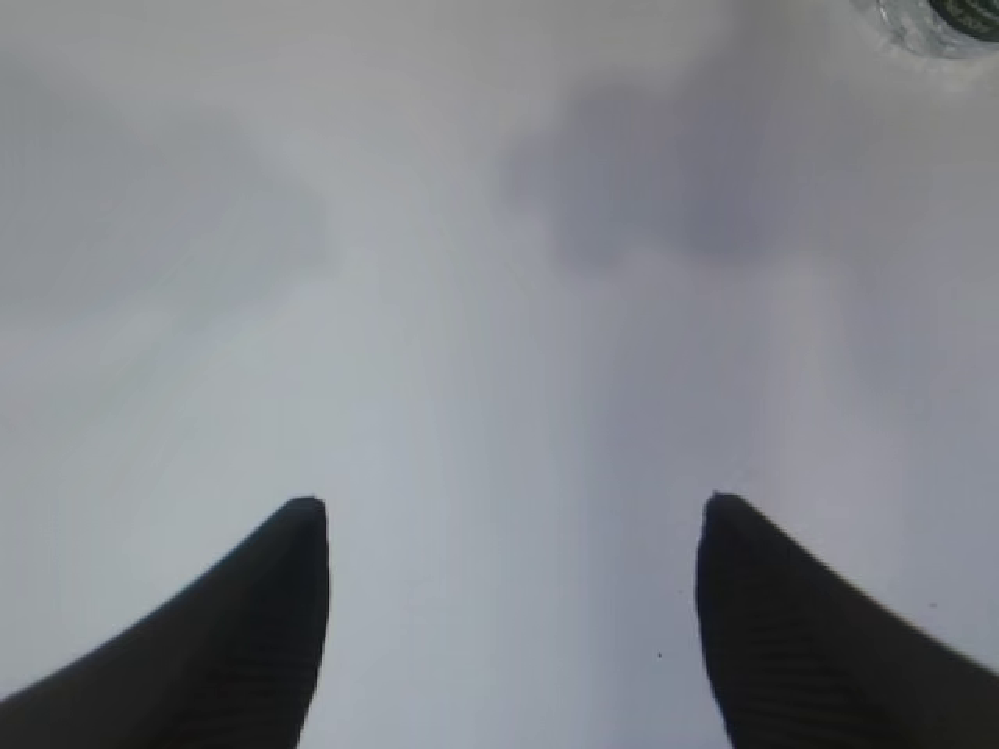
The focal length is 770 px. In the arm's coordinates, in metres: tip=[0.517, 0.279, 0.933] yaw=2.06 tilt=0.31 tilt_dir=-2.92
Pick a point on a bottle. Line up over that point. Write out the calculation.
Bottle: at (956, 30)
Where the gripper would land: (472, 406)
Error right in the picture ≈ 0.157 m
Error up in the picture ≈ 0.126 m
Picture right, in the arm's axes = (cos(yaw), sin(yaw)) = (cos(2.06), sin(2.06)) = (-0.470, 0.883)
Picture up, in the arm's axes = (-sin(yaw), cos(yaw)) = (-0.883, -0.470)
Move = error right × picture right + error up × picture up = 0.157 × (-0.470, 0.883) + 0.126 × (-0.883, -0.470) = (-0.185, 0.079) m
Goal = tip + move = (0.517, 0.279) + (-0.185, 0.079) = (0.332, 0.358) m
Length of the move = √((-0.185)² + 0.079²) = 0.201 m
Lined up before the move (within 0.02 m)? 0.201 ≥ 0.02, so no
